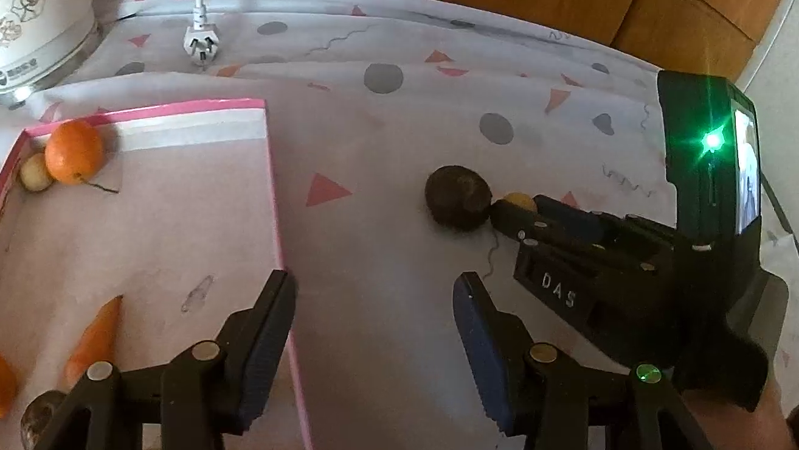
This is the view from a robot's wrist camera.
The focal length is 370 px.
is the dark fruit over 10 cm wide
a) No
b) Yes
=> a
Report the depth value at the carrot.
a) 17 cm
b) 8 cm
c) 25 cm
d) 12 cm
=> d
